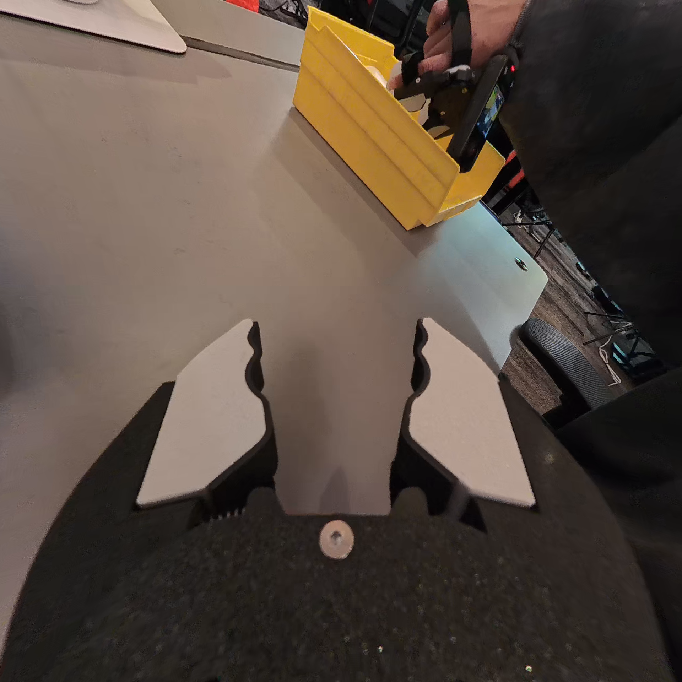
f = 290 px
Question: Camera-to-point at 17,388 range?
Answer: ~14.3 cm

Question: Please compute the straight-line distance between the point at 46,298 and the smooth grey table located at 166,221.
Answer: ~10.1 cm

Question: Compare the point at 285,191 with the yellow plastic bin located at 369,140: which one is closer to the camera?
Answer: the point at 285,191

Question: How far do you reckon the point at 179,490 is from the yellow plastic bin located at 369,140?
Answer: ~44.2 cm

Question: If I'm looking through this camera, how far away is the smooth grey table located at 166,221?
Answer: ~23.1 cm

